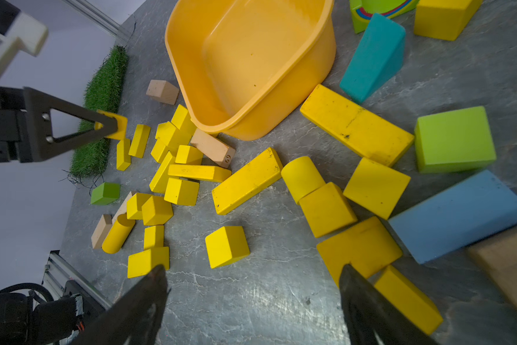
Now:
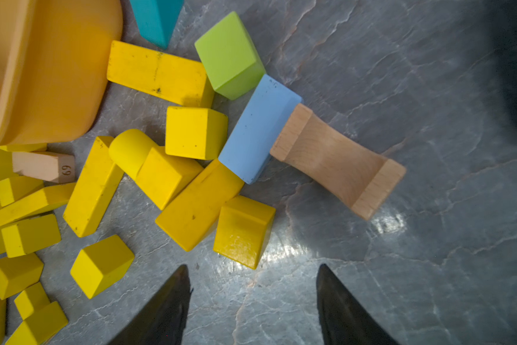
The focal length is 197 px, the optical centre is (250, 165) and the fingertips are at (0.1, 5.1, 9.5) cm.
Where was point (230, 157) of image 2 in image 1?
[405, 227]
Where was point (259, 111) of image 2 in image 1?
[464, 201]
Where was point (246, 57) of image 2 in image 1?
[485, 152]
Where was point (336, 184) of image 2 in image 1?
out of view
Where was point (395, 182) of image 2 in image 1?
out of view
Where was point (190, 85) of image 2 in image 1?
[384, 145]
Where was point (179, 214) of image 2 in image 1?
[337, 252]
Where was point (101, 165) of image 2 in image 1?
[262, 170]
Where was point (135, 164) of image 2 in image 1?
[303, 187]
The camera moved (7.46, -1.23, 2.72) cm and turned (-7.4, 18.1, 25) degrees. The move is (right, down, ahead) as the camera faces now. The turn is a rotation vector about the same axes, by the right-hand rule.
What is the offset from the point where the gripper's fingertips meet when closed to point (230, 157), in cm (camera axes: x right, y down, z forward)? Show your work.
In image 1: (405, 227)
Lens distortion: small
Corrected for the turn = (405, 227) rotated by (7.4, -18.1, -25) degrees = (326, 147)
Parallax in x = 326 - 230 = 96 px
Pixels from centre = 326 - 250 = 76 px
Depth = (focal length × move right - pixels from centre × move ahead) / parallax = (197 × 7.46 - 76 × 2.72) / 96 = (1469.62 - 206.72) / 96 = 1262.9 / 96 = 13.2 cm
Right of the camera = (x - centre x) × depth / focal length = (230 - 250) × 13.2 / 197 = -1.3 cm
Down from the camera = (y - centre y) × depth / focal length = (157 - 165) × 13.2 / 197 = -0.5 cm
Offset = (right, down, depth) - fingertips = (-1.3, -0.5, 13.2) - (0.1, 5.1, 9.5) = (-1.4, -5.6, 3.7) cm
Between the fingers? no
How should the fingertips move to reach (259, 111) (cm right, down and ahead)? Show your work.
In image 1: (464, 201)
Lens distortion: small
Corrected for the turn = (464, 201) rotated by (7.4, -18.1, -25) degrees = (355, 109)
Parallax in x = 355 - 259 = 96 px
Pixels from centre = 355 - 250 = 105 px
Depth = (focal length × move right - pixels from centre × move ahead) / parallax = (197 × 7.46 - 105 × 2.72) / 96 = (1469.62 - 285.6) / 96 = 1184.02 / 96 = 12.3 cm
Right of the camera ≈ 0.5 cm
Down from the camera ≈ -3.1 cm
Offset = (right, down, depth) - fingertips = (0.5, -3.1, 12.3) - (0.1, 5.1, 9.5) = (0.4, -8.2, 2.8) cm
Between the fingers? no
